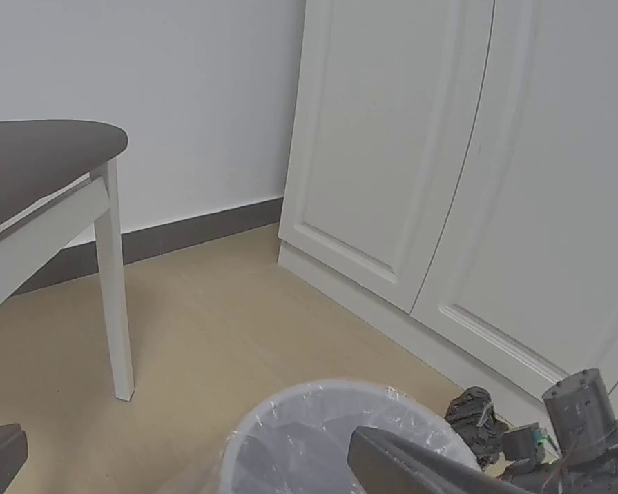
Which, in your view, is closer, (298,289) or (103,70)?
(103,70)

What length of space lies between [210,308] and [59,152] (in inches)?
23.71

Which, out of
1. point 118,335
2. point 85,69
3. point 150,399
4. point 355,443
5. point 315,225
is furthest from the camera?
point 315,225

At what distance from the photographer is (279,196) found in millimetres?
1228

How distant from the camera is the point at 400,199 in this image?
72.8 cm

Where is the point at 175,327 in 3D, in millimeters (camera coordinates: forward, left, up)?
(697, 273, -170)

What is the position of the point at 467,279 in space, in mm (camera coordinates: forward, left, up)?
(676, -297, -57)

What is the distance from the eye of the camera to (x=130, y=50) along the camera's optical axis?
0.644 metres

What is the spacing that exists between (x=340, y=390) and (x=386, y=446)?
27.6 centimetres

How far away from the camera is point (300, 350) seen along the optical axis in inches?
28.75

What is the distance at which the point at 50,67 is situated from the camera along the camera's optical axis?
527 millimetres

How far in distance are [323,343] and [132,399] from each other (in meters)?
0.409

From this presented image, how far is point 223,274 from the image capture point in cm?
91.7

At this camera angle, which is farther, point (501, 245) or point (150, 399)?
point (501, 245)

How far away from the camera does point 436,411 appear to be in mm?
663

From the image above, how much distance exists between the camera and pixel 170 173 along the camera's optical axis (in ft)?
2.798

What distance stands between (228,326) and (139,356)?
20.4 cm

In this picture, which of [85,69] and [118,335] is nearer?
[118,335]

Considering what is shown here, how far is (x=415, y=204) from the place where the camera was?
2.331 feet

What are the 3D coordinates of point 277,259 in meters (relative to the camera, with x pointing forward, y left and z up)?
(1.037, 0.090, -0.036)

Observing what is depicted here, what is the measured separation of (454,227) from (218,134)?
0.625 m

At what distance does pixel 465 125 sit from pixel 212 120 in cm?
60.3

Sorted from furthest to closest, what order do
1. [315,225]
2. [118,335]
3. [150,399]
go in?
[315,225], [150,399], [118,335]
